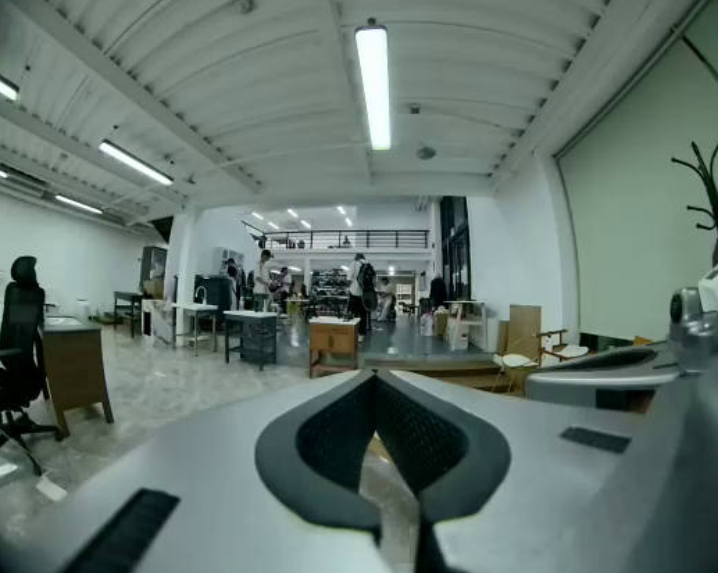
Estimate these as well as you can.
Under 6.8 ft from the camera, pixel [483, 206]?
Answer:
No
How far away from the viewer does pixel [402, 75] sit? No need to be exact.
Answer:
Its depth is about 4 ft.
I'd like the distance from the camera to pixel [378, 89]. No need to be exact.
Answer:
Estimated at 4 ft.
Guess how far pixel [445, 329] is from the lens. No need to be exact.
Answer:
About 12 ft from the camera.
